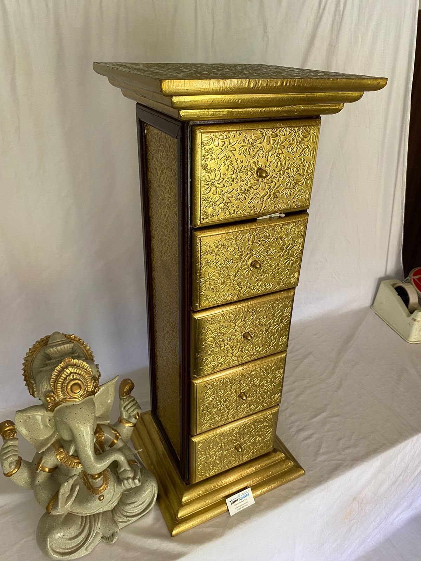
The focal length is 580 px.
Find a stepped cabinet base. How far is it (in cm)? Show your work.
Location: (211, 488)
Edge pixels: (145, 465), (303, 473)
Span in pixels = √((303 - 145)² + (473 - 465)²) = 158 px
Real span ≈ 39.0 cm
Distance = focal length × real span / span in pixels = 580 × 39.0 / 158 = 143.2 cm
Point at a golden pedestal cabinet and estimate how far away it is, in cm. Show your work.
Location: (221, 265)
Edge pixels: (205, 520), (235, 66)
Span in pixels = √((235 - 205)² + (520 - 66)²) = 455 px
Real span ≈ 92.0 cm
Distance = focal length × real span / span in pixels = 580 × 92.0 / 455 = 117.3 cm
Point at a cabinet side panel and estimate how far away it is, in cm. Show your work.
Location: (164, 275)
Edge pixels: (160, 131), (178, 454)
Span in pixels = √((178 - 160)² + (454 - 131)²) = 324 px
Real span ≈ 70.6 cm
Distance = focal length × real span / span in pixels = 580 × 70.6 / 324 = 126.4 cm
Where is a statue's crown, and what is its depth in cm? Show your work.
Location: (60, 370)
Edge pixels: (25, 357), (98, 383)
Span in pixels = √((98 - 25)² + (383 - 357)²) = 77 px
Real span ≈ 15.6 cm
Distance = focal length × real span / span in pixels = 580 × 15.6 / 77 = 117.5 cm
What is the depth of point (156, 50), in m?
1.475
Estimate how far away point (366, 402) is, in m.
1.789
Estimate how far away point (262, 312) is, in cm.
124.1
